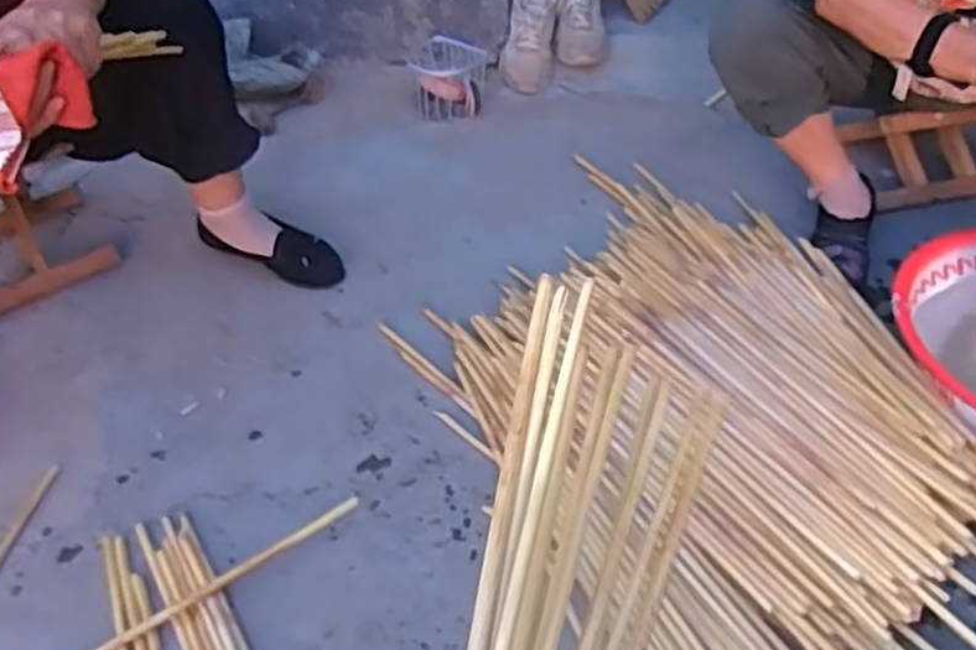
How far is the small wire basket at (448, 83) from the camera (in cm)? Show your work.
Edge pixels: (445, 35), (445, 120)
True span ≈ 16.1 cm
Apparent span = 120 - 35 = 85 px
Focal length ≈ 900 px
Depth = focal length × true span / apparent span = 900 × 16.1 / 85 = 170.5 cm
